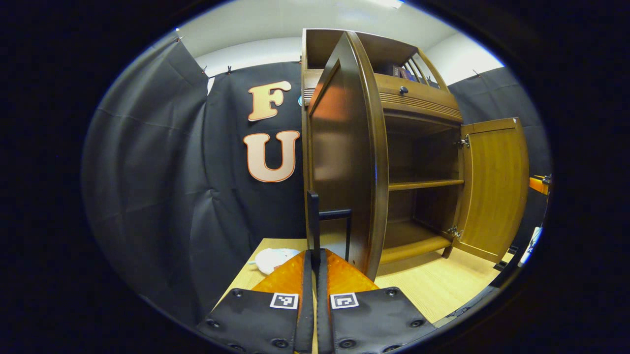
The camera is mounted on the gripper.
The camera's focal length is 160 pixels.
Between the brown wooden shoe cabinet at pixel (418, 98) and the white soft toy at pixel (273, 258), the one that lies farther from the camera is the white soft toy.
Straight-line distance, the white soft toy at pixel (273, 258) to the spot at pixel (203, 266): 57 cm.
In terms of distance to the camera, between the spot at pixel (422, 175) and the spot at pixel (250, 241) the larger belongs to the spot at pixel (250, 241).
Out of the spot at pixel (318, 259) and the spot at pixel (203, 266), the one further from the camera is the spot at pixel (203, 266).
From the viewpoint of this photo, the spot at pixel (223, 167) is 86 cm away.
Going straight from the spot at pixel (422, 175) to the spot at pixel (223, 167) covers 113 cm.
The 3D distance between the brown wooden shoe cabinet at pixel (418, 98) and the spot at pixel (211, 239) comes to 123 cm.
